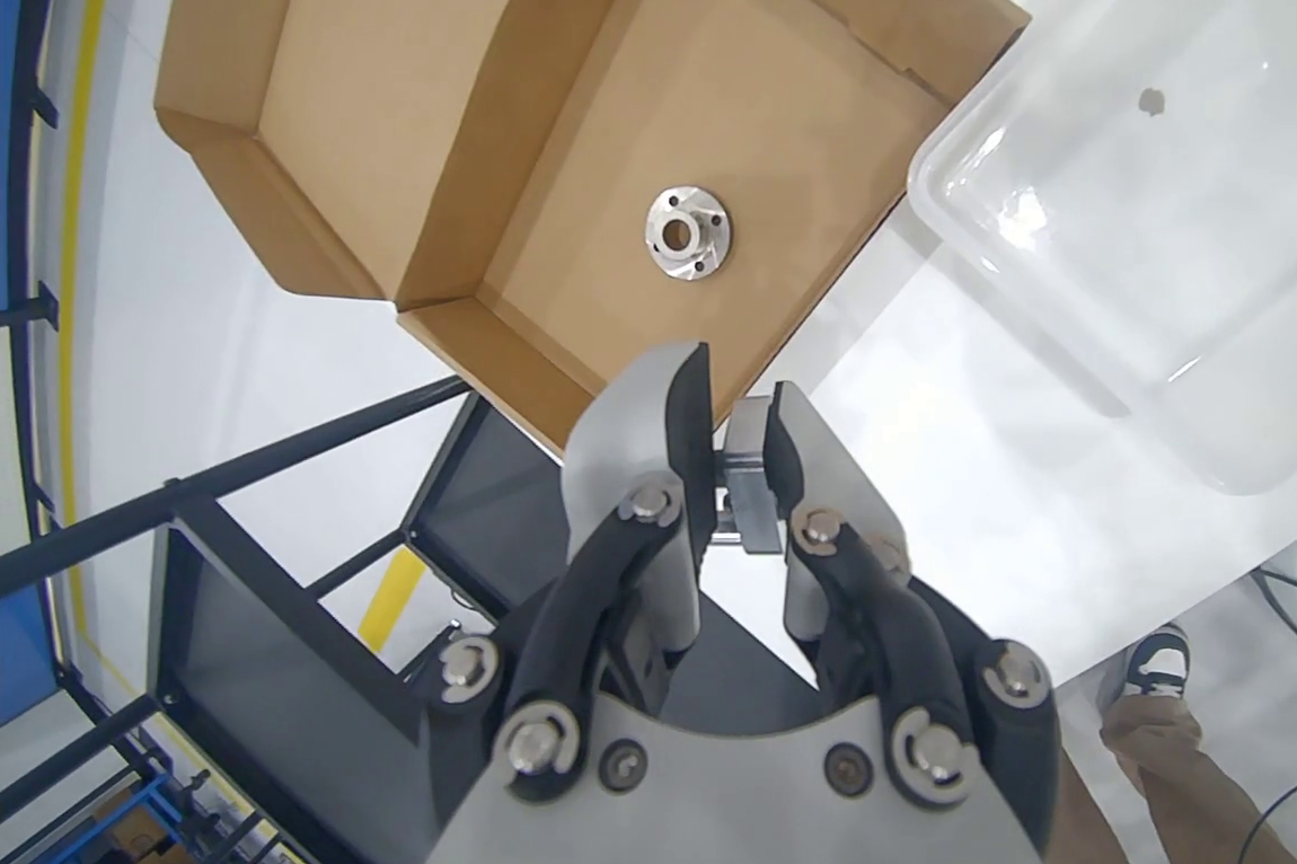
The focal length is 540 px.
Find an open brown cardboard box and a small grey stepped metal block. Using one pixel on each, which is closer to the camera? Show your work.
Open brown cardboard box: pixel (446, 78), depth ≈ 29.4 cm
Small grey stepped metal block: pixel (749, 478), depth ≈ 12.2 cm
Compare the depths: 12.2 < 29.4
Closer to the camera: small grey stepped metal block
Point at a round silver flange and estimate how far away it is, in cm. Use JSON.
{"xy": [687, 232], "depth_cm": 33.5}
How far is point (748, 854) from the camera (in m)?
0.054
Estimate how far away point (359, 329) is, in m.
1.140
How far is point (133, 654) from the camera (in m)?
2.001
